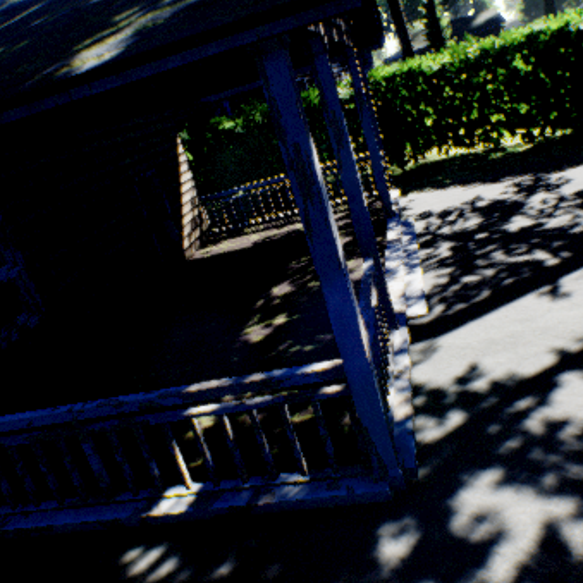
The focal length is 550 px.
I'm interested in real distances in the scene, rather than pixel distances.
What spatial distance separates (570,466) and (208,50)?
3.88 metres

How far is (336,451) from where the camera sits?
502cm

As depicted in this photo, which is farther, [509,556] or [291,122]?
[509,556]

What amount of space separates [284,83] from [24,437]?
3840 millimetres

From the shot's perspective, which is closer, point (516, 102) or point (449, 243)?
point (449, 243)

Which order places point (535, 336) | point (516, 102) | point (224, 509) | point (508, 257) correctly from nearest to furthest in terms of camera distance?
point (224, 509) → point (535, 336) → point (508, 257) → point (516, 102)

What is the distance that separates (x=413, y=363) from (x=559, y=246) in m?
3.40

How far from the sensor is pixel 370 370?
4.06 m

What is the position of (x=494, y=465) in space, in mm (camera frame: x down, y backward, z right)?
(1341, -4495, 1596)

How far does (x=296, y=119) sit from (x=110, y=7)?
202 centimetres

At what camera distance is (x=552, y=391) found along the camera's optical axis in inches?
201

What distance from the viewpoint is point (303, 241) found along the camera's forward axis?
38.2ft

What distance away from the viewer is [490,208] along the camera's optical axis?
412 inches

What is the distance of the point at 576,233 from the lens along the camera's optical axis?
823 cm

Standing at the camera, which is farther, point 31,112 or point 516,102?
point 516,102

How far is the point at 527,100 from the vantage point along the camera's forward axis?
44.5ft

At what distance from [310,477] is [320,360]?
215 cm

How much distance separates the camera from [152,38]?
298 centimetres

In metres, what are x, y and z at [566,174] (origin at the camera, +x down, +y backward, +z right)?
(-2.43, -11.14, 5.63)

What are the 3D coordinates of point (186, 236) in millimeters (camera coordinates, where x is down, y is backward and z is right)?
(-1391, -13323, -2554)

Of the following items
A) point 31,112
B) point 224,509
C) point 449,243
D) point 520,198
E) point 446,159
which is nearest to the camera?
point 31,112

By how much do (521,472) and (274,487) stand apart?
1938 millimetres

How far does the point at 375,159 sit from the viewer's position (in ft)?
35.3
